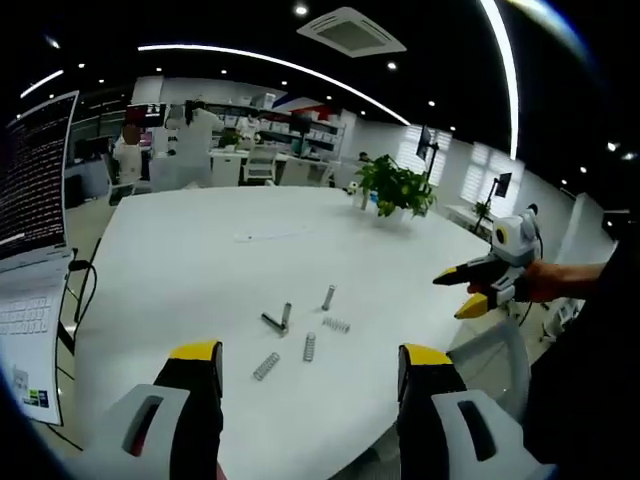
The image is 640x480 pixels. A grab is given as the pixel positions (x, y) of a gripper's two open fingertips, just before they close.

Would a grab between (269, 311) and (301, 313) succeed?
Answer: Yes

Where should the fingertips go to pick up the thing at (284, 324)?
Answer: [[273, 315], [295, 311]]

